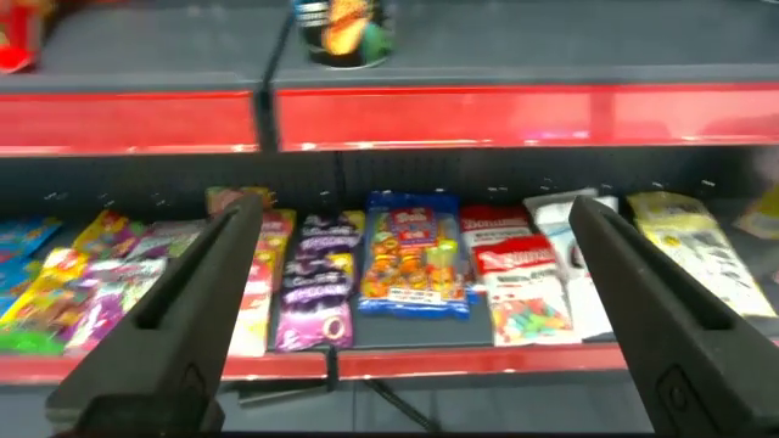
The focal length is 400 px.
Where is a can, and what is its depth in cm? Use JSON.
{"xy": [345, 26], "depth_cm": 25.0}
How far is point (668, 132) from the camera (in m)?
0.270
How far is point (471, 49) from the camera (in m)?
0.289
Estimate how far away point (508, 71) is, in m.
0.262
